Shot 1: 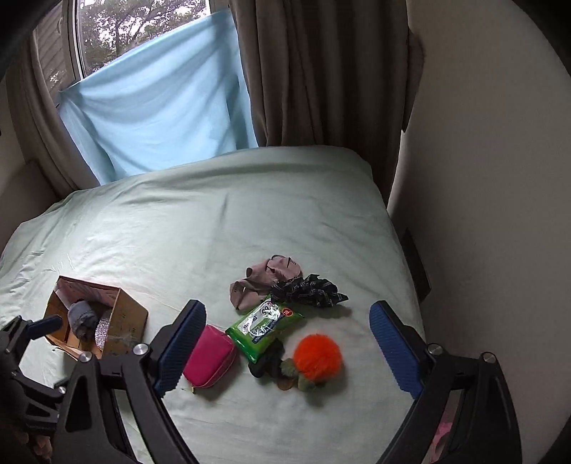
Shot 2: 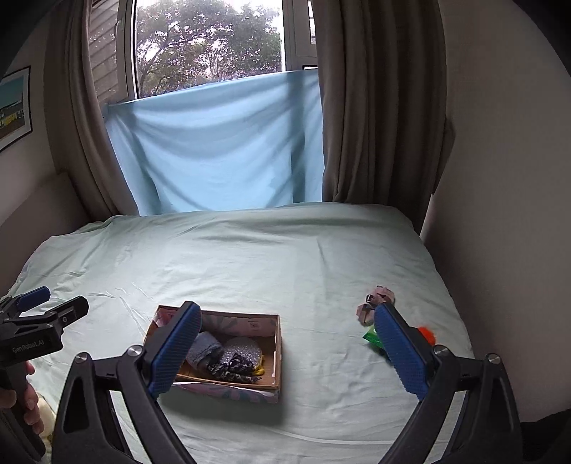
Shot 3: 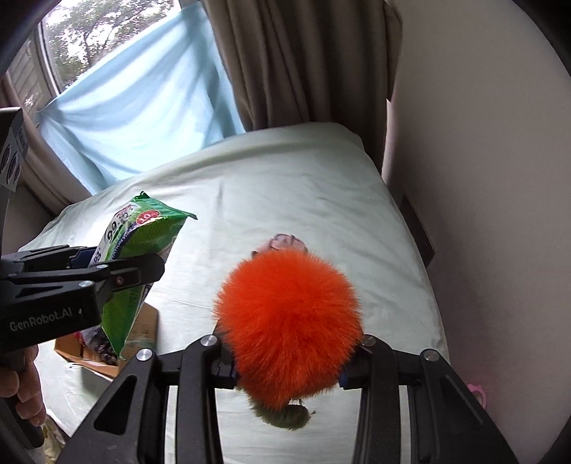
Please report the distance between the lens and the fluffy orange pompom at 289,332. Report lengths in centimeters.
7.5 cm.
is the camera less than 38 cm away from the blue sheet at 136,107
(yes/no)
No.
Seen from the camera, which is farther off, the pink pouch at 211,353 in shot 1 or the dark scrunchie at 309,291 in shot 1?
The dark scrunchie.
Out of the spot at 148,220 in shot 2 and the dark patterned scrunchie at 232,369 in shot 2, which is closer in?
The dark patterned scrunchie at 232,369 in shot 2.
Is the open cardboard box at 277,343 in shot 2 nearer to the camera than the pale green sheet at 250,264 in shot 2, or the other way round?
The open cardboard box.
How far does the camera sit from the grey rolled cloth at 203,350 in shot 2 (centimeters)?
40.3 cm.
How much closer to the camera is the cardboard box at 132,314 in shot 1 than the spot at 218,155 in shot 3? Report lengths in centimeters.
27.4 cm.
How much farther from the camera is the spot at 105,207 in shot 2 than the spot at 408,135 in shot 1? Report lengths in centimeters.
31.6 cm.
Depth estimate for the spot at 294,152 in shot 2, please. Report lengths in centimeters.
97.8 cm.
